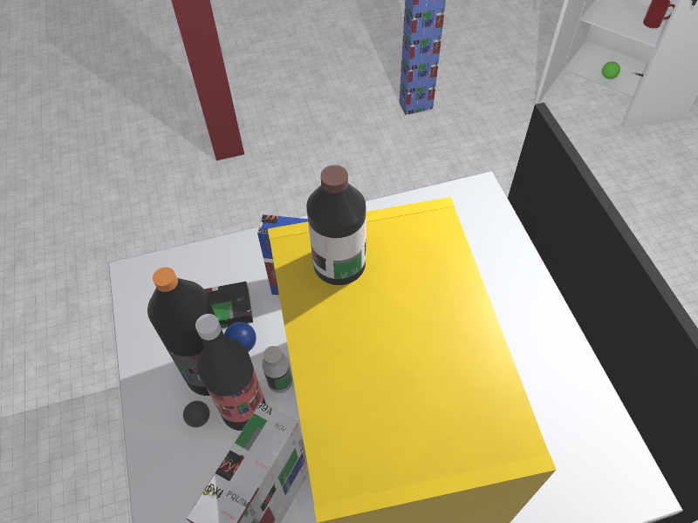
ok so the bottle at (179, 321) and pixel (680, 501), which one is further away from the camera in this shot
Pixel (680, 501)

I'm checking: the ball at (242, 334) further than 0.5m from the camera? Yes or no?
Yes

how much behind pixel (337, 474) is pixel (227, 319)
0.457m

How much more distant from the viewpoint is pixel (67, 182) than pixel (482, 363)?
1.689m

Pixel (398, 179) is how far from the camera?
2.409m

